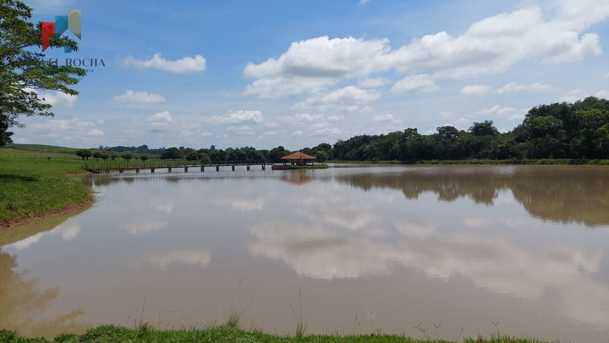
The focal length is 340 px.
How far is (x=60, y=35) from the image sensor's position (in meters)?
14.8

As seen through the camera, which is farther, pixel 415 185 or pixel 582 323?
pixel 415 185

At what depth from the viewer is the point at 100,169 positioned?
48.5 m

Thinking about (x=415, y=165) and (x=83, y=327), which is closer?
(x=83, y=327)

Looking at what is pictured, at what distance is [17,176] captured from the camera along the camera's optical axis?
54.4 feet

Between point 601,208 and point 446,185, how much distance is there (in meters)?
11.3

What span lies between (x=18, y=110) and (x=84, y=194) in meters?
5.34

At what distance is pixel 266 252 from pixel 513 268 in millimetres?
5686

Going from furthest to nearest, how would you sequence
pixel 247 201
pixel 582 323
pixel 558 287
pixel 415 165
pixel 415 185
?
pixel 415 165 > pixel 415 185 > pixel 247 201 > pixel 558 287 > pixel 582 323

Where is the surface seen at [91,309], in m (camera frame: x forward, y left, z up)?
(5.70, 3.56, -2.31)

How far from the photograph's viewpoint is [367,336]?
4.32 m

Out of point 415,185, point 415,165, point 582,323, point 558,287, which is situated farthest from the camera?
point 415,165

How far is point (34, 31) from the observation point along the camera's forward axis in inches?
558

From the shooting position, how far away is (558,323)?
5043mm

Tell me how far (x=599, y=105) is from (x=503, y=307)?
64760 millimetres

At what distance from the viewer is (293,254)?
28.1 feet

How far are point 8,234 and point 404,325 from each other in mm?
12596

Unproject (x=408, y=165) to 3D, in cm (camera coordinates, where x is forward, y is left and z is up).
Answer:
(7338, -2238, 139)

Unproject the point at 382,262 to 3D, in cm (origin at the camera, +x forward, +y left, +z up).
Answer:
(787, -179, -210)

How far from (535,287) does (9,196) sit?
17150 millimetres

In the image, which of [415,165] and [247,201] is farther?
[415,165]

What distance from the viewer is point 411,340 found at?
4.16m

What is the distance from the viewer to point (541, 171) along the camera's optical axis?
38.9 metres
